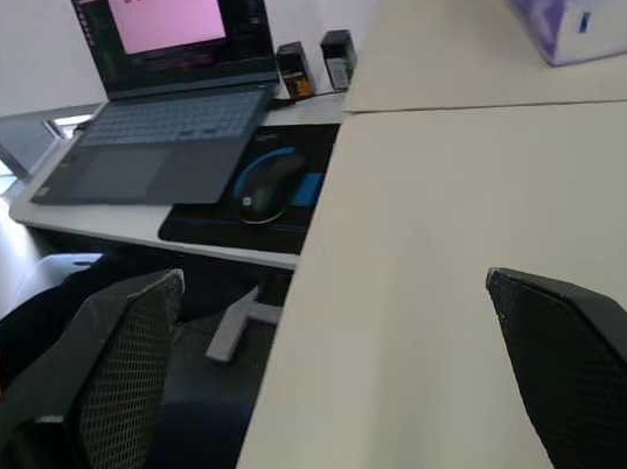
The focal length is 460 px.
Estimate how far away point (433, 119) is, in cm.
33.4
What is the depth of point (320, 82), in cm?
65.3
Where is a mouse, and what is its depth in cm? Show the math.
Pixel: (273, 181)
Endpoints: (248, 223), (288, 154)
Size in the image = sqrt((288 - 248)^2 + (223 - 154)^2) = 80 px
Real size: about 9.2 cm
Depth = focal length * real size / size in the image = 460 * 9.2 / 80 = 52.9 cm
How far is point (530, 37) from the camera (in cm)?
34.8
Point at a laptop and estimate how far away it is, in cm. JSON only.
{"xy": [176, 27], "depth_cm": 68.5}
